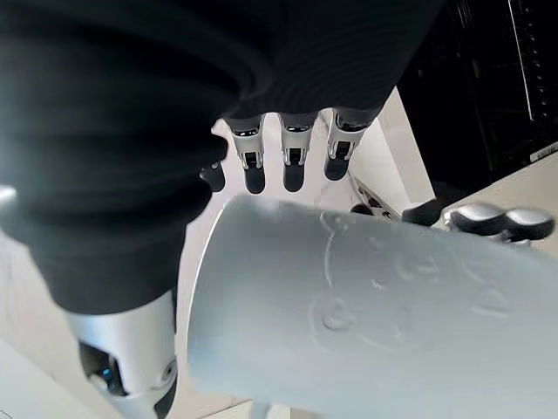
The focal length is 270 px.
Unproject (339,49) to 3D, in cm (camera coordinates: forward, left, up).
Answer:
(6.8, -1.8, 4.3)

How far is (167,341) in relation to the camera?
0.279 feet

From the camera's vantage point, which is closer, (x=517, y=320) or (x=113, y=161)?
(x=113, y=161)

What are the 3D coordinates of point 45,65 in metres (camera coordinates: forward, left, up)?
(0.043, 0.034, 0.025)

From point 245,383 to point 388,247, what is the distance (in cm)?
6.7

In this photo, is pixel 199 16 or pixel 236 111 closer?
pixel 199 16

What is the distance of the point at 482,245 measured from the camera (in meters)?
0.086

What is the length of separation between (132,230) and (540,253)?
0.374ft

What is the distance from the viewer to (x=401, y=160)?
0.444 m

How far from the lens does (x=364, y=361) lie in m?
0.080

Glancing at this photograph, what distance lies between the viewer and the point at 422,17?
65 millimetres

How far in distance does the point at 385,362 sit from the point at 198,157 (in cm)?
7.5

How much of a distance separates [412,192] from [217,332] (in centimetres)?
46.6

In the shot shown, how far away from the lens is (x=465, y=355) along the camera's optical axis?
7.6cm

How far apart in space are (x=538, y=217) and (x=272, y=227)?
0.142 meters

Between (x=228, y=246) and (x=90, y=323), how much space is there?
4.3 centimetres

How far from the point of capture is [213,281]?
8.9cm

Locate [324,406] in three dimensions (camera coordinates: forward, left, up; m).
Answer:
(0.089, -0.019, -0.059)

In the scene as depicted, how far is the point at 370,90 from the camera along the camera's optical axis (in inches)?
3.40

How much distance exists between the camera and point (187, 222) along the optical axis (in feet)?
0.229
